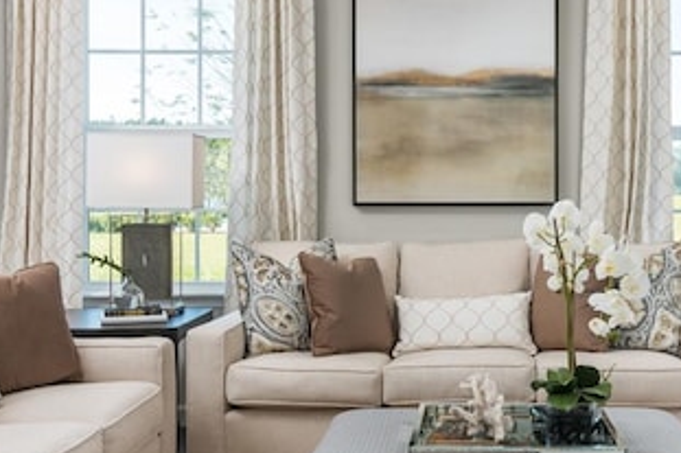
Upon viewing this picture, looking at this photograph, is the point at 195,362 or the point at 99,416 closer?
the point at 99,416

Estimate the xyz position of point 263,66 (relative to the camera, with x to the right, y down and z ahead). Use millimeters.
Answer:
(-341, -722, 4569)

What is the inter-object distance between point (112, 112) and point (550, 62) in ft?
6.80

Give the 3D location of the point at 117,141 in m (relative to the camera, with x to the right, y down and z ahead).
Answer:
(-0.88, -0.34, 4.13)

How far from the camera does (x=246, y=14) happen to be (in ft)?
15.1

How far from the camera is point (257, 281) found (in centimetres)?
403

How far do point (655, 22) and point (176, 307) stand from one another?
245 centimetres

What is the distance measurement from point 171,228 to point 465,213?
1.31 meters

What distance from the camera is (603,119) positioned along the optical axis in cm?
443

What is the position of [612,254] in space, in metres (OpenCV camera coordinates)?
(0.67, 0.07, 2.44)

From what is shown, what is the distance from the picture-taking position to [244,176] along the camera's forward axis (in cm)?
462

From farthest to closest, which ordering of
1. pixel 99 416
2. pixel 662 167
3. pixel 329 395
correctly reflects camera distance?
pixel 662 167
pixel 329 395
pixel 99 416

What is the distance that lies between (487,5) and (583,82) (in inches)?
22.3

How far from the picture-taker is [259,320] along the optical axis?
13.1ft

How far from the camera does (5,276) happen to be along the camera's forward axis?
343 cm

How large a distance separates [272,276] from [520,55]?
154cm

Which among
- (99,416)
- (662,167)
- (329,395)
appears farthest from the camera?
(662,167)

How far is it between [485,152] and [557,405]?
7.11 feet

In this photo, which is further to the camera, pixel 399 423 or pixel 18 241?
pixel 18 241

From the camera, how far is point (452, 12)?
14.9 feet

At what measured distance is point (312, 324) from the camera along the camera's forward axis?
3.99 meters

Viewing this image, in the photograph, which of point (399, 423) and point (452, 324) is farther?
point (452, 324)

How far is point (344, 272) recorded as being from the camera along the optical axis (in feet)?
13.1
